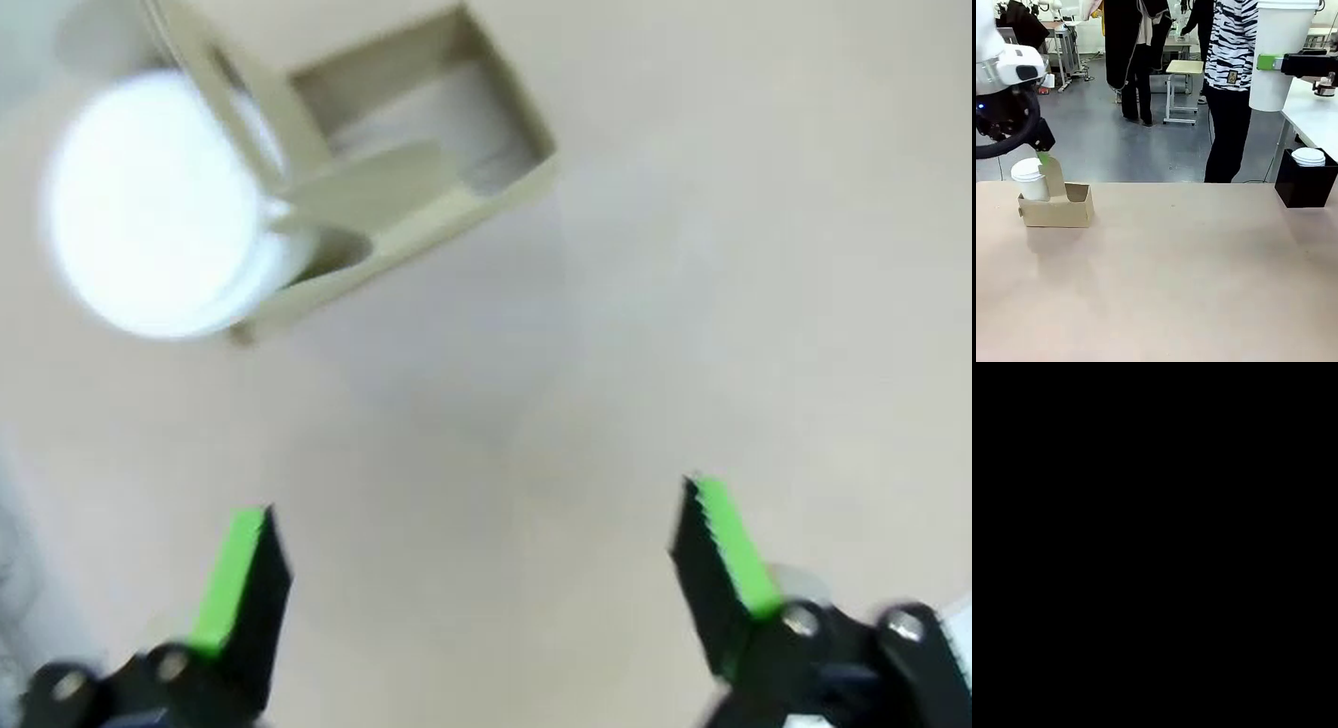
camera-nearest of pixel (x=714, y=622) and pixel (x=853, y=698):
pixel (x=853, y=698)
farther item, pixel (x=144, y=541) vs pixel (x=141, y=234):
pixel (x=144, y=541)
pixel (x=705, y=329) z-depth:
37.1 cm
pixel (x=47, y=656) range from camera:
145.6 cm
camera depth of pixel (x=149, y=596):
41.3 cm
real distance pixel (x=141, y=234) to pixel (x=853, y=698):
22.8 cm
